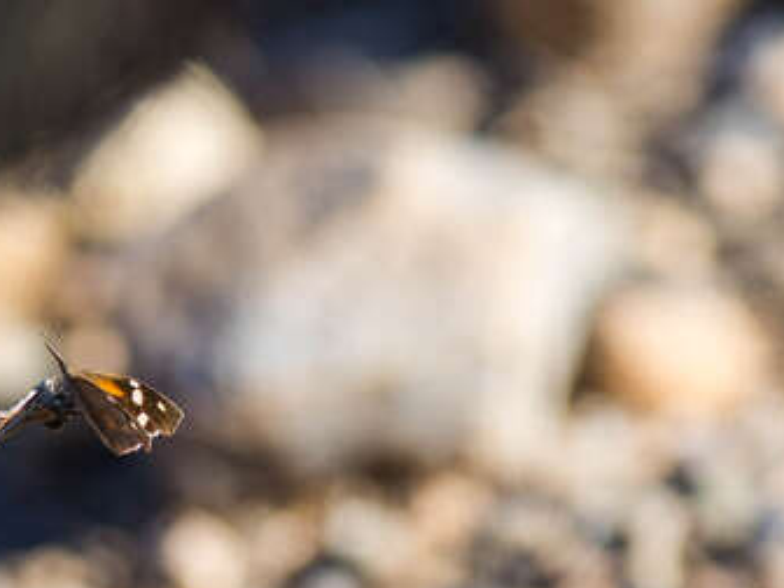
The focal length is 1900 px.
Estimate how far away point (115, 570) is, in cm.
65.4
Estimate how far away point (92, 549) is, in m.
0.664
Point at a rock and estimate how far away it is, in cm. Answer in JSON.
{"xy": [379, 299], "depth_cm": 65.1}
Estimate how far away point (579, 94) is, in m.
0.908
